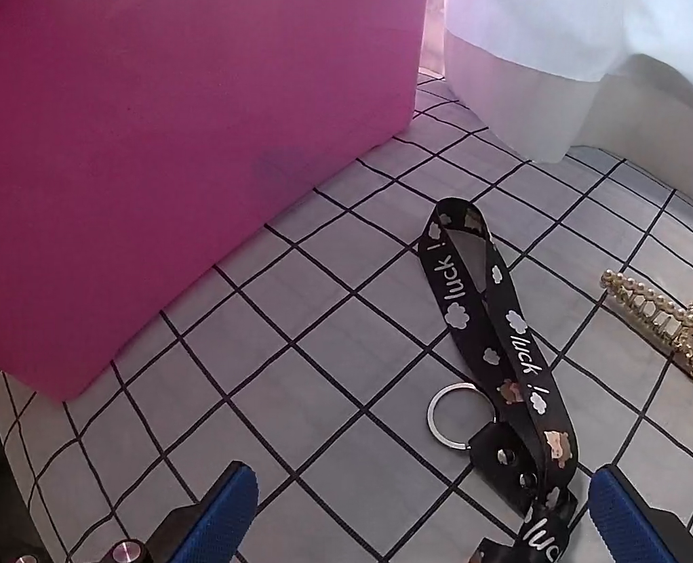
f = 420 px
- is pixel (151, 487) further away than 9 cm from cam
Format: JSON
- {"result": true}
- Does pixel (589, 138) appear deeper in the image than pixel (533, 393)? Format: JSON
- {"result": true}
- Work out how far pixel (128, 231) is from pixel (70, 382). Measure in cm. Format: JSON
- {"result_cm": 8.5}
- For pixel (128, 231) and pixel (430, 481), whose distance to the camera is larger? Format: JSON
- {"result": "pixel (128, 231)"}
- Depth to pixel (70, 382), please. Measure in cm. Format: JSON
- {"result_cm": 17.7}
